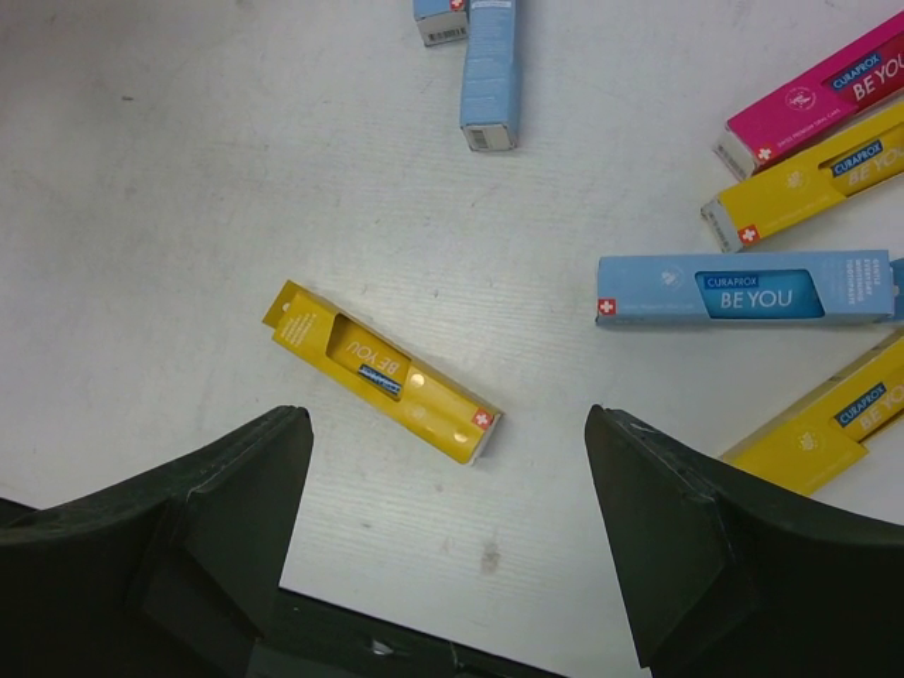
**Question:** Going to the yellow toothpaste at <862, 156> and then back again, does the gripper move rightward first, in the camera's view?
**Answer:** yes

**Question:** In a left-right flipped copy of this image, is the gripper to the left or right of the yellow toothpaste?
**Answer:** right

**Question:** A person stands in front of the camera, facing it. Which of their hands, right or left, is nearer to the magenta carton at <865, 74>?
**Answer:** left

